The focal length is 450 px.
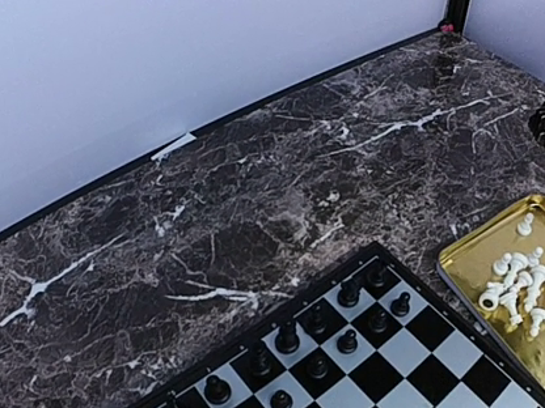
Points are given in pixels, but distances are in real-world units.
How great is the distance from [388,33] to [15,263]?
2.089 feet

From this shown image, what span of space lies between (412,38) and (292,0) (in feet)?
0.983

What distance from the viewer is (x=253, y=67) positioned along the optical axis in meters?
0.560

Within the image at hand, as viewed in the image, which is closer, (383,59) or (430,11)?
(383,59)

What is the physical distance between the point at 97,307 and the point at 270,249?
6.61 inches

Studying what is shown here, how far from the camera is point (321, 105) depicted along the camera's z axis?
0.565 meters

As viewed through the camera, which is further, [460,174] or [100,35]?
[460,174]

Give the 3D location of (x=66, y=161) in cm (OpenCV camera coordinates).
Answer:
(-23.0, -4.8, 46.4)

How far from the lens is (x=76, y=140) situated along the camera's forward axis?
1.502 feet

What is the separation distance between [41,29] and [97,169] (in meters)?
0.186

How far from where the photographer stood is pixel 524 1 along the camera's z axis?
64.5 centimetres

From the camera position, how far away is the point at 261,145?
0.513 metres

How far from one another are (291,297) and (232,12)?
0.328 metres

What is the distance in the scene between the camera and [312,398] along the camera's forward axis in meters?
0.304

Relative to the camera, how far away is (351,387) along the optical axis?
0.309 m

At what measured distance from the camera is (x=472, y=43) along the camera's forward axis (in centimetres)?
69.5

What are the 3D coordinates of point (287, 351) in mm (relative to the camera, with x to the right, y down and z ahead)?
(11, 111, 326)

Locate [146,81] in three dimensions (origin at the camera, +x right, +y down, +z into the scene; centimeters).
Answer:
(-14.0, -13.5, 47.2)

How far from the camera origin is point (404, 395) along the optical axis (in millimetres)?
302

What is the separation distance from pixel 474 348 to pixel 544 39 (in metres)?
0.603

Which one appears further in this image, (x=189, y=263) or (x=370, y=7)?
(x=370, y=7)

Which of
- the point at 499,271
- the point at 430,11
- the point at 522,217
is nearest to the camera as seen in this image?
the point at 499,271

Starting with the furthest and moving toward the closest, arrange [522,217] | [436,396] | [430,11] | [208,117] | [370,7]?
1. [430,11]
2. [370,7]
3. [208,117]
4. [522,217]
5. [436,396]
